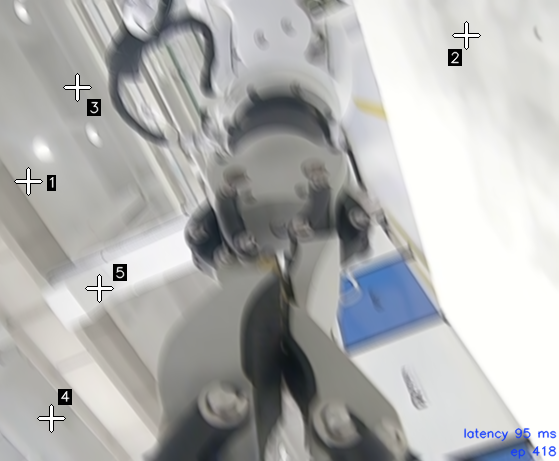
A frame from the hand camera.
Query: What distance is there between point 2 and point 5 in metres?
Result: 4.14 meters
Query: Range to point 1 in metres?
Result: The camera is 4.36 meters from point 1.
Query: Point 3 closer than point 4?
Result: No
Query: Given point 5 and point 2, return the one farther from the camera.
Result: Point 5 sits farther back.
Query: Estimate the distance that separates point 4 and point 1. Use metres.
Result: ~2.31 meters
